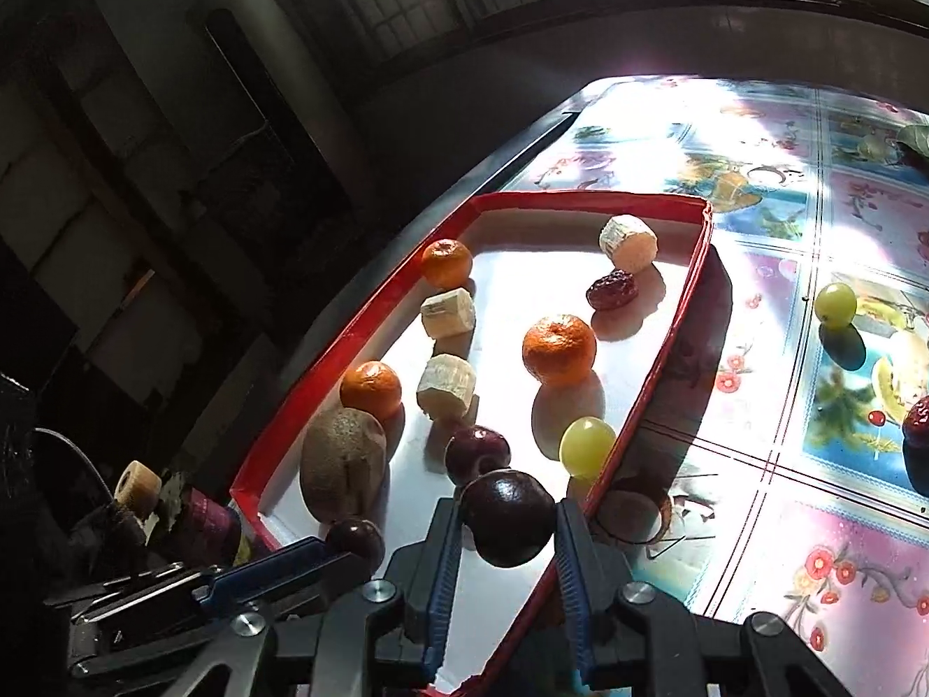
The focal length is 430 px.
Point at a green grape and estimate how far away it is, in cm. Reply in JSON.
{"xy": [588, 440], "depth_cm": 16.9}
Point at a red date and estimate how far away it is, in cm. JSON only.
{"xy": [616, 289], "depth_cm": 22.1}
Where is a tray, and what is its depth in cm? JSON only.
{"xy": [535, 245], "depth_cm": 30.2}
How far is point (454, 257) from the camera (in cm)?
28.6
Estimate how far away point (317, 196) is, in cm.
150.9
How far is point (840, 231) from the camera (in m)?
0.20
